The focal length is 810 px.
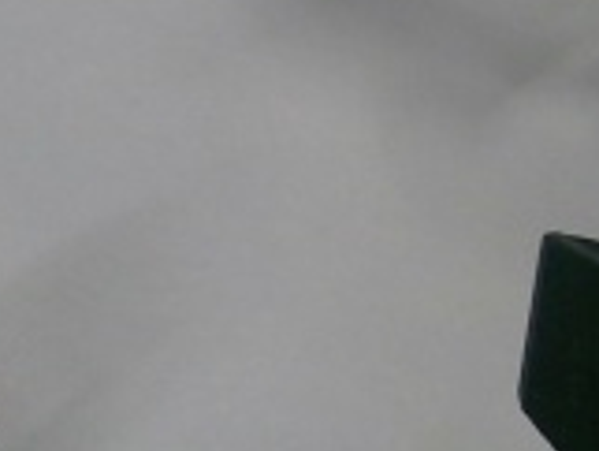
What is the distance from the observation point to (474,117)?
284mm

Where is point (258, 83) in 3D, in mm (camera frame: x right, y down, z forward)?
(-13, -41, 238)

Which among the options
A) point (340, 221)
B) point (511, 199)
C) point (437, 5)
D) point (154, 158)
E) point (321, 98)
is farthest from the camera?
point (437, 5)

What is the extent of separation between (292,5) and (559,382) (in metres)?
0.191

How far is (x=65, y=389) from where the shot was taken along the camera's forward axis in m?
0.157

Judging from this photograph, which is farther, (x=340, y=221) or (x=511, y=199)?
(x=511, y=199)

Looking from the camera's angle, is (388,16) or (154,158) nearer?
(154,158)

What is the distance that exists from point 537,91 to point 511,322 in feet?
0.361

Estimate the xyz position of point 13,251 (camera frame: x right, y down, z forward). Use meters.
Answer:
(-0.062, 0.005, 0.168)

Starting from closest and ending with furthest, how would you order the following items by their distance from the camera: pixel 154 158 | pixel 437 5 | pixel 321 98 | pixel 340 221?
pixel 154 158 → pixel 340 221 → pixel 321 98 → pixel 437 5

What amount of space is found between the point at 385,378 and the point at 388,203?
0.057 m

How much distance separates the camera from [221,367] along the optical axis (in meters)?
0.180

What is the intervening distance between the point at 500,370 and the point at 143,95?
0.120 metres

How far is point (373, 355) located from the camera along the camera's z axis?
0.205 metres

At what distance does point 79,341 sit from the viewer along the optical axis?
165 millimetres

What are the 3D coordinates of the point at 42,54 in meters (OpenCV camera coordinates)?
(-0.066, -0.044, 0.202)

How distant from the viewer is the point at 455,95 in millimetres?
286

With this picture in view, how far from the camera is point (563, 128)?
0.309m

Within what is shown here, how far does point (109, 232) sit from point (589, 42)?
24.4cm

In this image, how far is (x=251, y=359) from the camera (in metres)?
0.185

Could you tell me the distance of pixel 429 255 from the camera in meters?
0.236

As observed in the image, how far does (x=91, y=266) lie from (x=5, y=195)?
25 mm

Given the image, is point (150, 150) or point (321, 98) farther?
point (321, 98)
